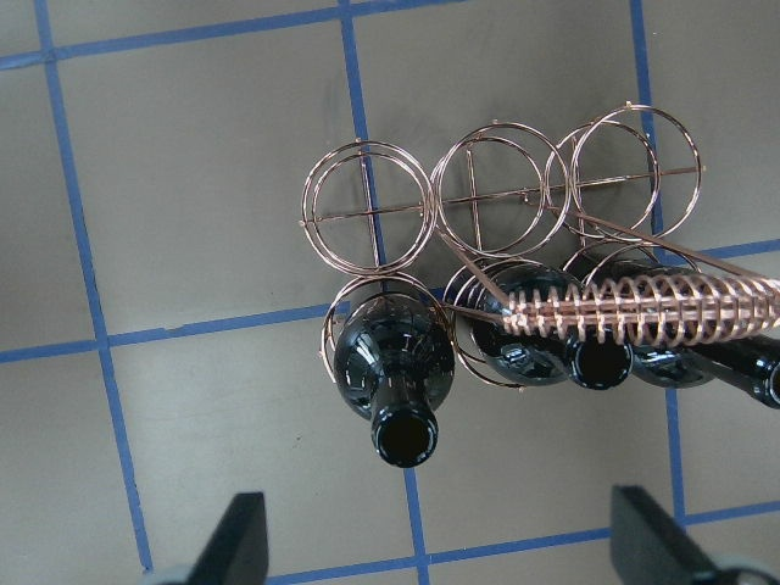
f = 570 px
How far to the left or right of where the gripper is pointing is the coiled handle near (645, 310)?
Roughly 6.1 cm right for the coiled handle near (645, 310).
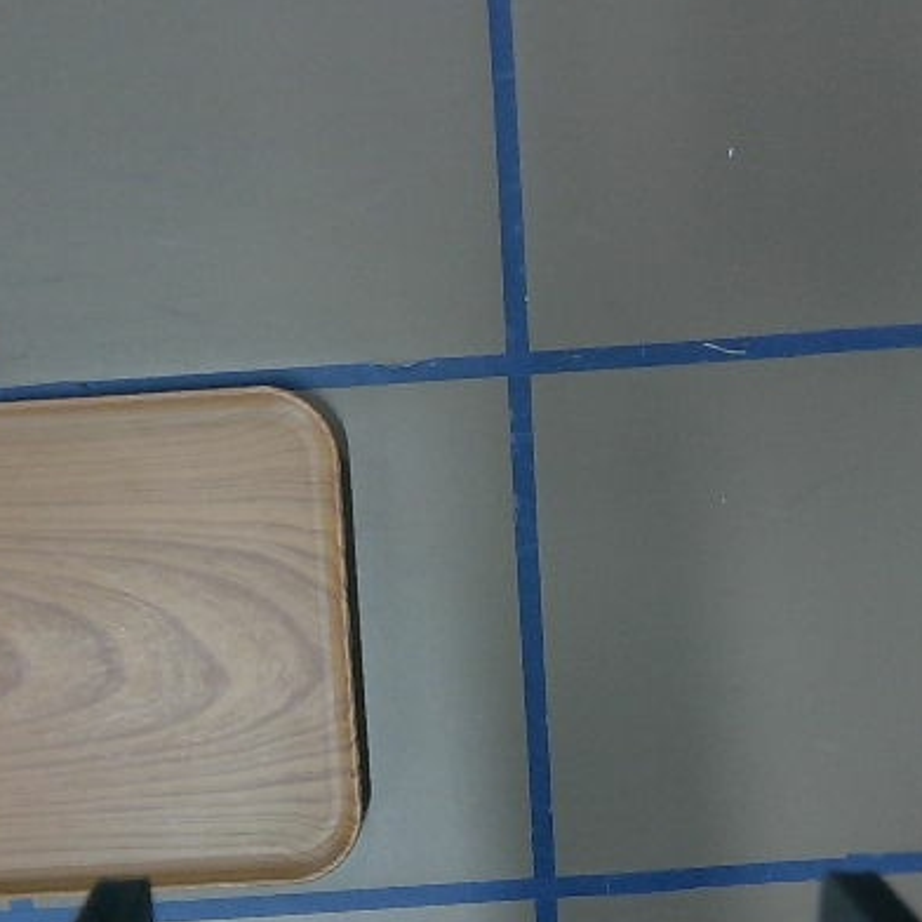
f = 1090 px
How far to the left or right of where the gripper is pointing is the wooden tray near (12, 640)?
Roughly 18.8 cm left for the wooden tray near (12, 640).
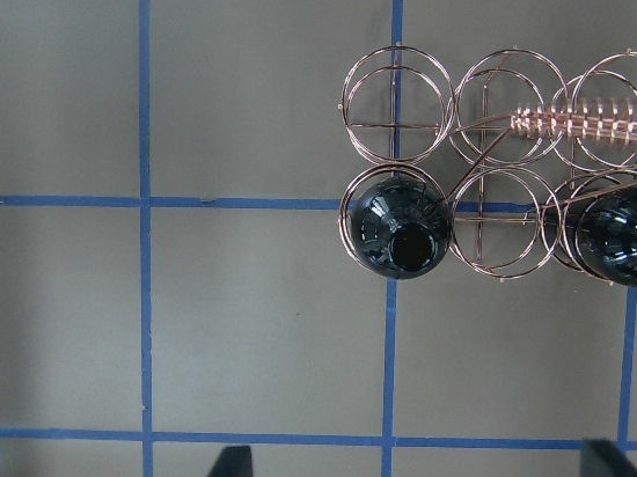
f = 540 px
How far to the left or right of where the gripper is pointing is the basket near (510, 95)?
Roughly 11.9 cm right for the basket near (510, 95).
